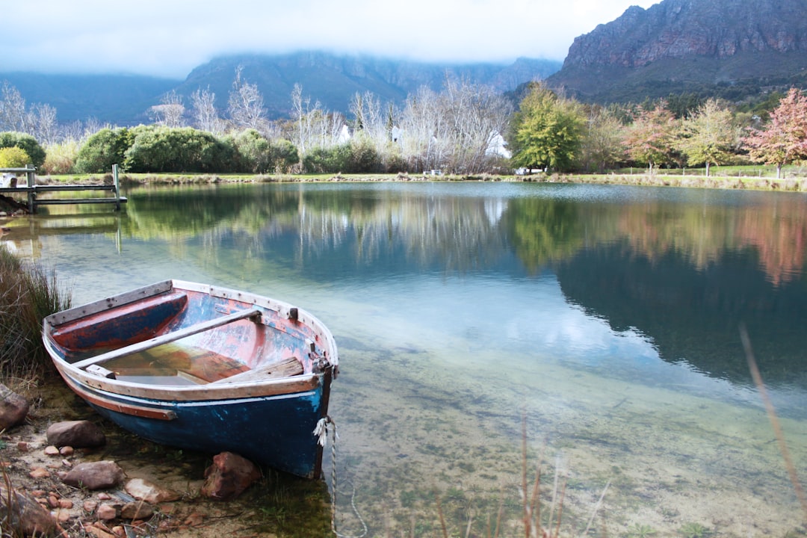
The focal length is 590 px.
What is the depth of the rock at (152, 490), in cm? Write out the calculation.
Edge pixels: (126, 481), (175, 501)
True span ≈ 34.5 cm
Span in the image = √((175 − 126)² + (501 − 481)²) = 53 px
Distance from the camera = focal length × true span ÷ span in the image = 590 × 34.5 ÷ 53 = 384.1 cm
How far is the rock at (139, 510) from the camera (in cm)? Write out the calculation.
Edge pixels: (120, 510), (154, 510)
True span ≈ 20.7 cm
Span in the image = 154 − 120 = 34 px
Distance from the camera = focal length × true span ÷ span in the image = 590 × 20.7 ÷ 34 = 359.2 cm
